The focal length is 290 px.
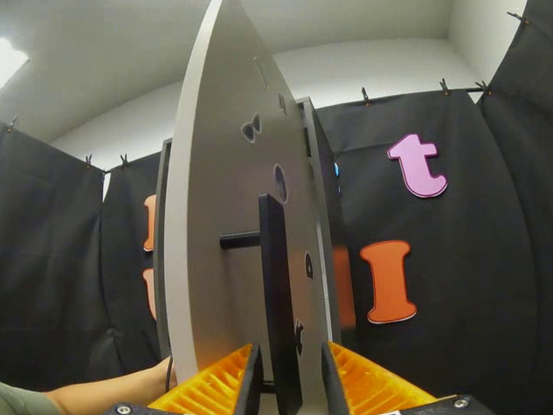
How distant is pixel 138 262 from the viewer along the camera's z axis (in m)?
0.95

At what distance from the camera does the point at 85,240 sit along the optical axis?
1054 mm

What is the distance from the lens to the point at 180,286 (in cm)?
11.1

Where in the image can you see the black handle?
(275,307)

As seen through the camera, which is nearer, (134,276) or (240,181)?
(240,181)

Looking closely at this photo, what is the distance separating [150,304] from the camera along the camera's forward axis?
0.85 meters

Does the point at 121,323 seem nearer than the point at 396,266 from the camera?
No

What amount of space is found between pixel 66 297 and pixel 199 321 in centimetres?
126.5

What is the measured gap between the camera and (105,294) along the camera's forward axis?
93.3cm

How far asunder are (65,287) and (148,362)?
56.4 centimetres

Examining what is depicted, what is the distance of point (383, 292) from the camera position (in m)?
0.55

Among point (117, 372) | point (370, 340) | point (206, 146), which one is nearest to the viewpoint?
point (206, 146)

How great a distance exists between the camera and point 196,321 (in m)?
0.11

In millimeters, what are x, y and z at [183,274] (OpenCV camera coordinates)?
(-40, 32, 113)

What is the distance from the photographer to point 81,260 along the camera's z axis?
40.21 inches

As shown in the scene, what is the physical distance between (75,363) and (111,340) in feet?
0.74

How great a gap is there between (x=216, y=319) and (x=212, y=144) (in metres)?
0.10

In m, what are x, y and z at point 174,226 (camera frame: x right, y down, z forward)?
(-0.045, 0.009, 0.118)
